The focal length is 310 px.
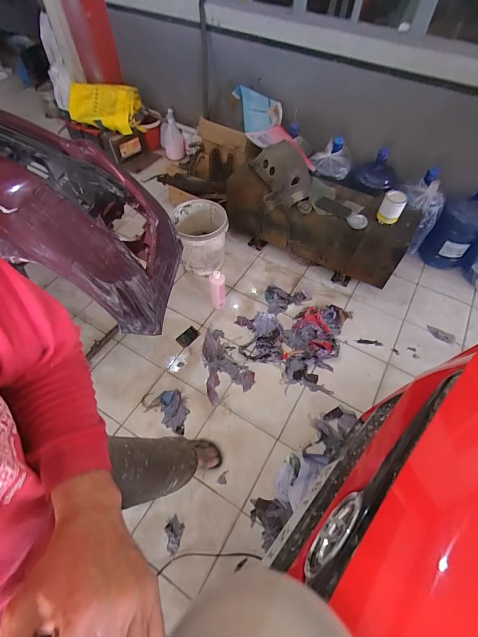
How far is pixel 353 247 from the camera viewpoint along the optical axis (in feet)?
5.127

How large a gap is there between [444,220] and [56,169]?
183.8 centimetres

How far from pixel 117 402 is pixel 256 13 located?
6.276 feet

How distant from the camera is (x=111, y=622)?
217 millimetres

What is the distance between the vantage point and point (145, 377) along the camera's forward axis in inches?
55.36

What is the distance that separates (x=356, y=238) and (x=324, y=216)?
7.74 inches

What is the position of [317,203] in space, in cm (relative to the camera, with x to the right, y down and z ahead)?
(39.9, -58.3, 156.2)

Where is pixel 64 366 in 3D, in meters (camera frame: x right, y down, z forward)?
(-0.204, 0.056, 0.359)

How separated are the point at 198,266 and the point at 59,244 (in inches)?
32.60

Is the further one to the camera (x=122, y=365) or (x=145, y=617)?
(x=122, y=365)

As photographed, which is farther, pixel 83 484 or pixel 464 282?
pixel 464 282

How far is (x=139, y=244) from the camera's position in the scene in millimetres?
1113

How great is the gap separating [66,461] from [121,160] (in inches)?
93.65

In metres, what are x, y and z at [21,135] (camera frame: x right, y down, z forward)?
(-0.724, -0.611, 1.024)

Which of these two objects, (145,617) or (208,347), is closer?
(145,617)

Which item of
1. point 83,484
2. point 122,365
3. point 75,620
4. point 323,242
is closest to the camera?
point 75,620

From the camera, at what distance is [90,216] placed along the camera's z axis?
0.995 m

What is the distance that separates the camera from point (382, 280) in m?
1.637

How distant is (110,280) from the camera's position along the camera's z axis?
1.019 metres

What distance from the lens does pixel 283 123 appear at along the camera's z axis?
1914 millimetres

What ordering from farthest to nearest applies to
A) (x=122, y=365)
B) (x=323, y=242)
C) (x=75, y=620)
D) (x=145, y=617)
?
1. (x=323, y=242)
2. (x=122, y=365)
3. (x=145, y=617)
4. (x=75, y=620)

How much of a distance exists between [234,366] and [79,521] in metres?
1.184

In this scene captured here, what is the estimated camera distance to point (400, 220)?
1.505 m
